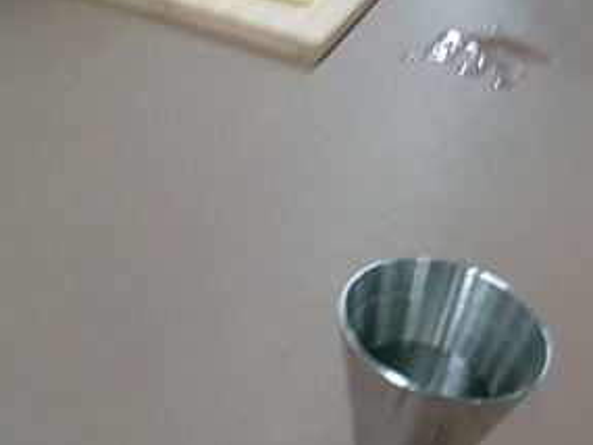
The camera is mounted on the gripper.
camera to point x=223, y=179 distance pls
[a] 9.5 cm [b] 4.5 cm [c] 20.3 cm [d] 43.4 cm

d

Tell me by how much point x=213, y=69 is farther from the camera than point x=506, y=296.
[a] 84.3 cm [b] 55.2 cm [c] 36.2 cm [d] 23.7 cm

c

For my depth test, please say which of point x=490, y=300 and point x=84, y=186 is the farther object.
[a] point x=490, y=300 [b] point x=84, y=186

b

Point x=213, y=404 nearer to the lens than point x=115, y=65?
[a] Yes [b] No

a

